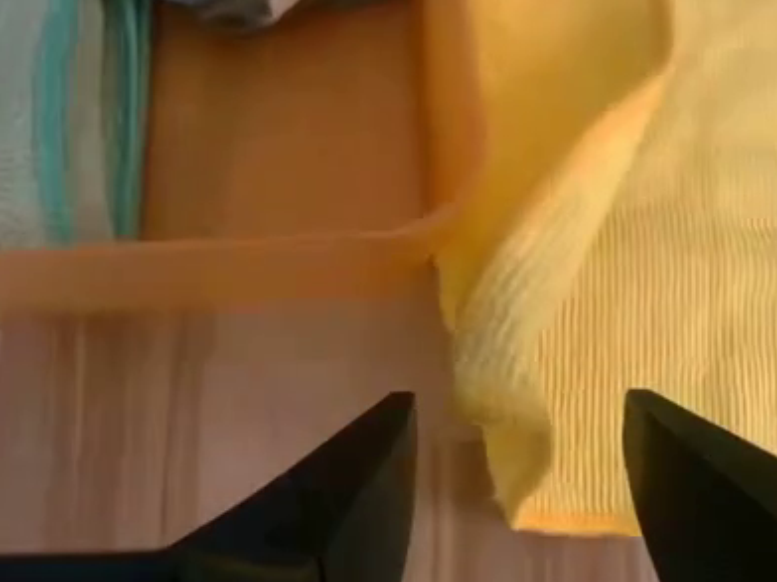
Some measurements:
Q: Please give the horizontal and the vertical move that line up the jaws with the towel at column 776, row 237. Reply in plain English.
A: It needs 0.082 m right and 0.009 m up.
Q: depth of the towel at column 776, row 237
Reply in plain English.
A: Looks like 0.189 m.
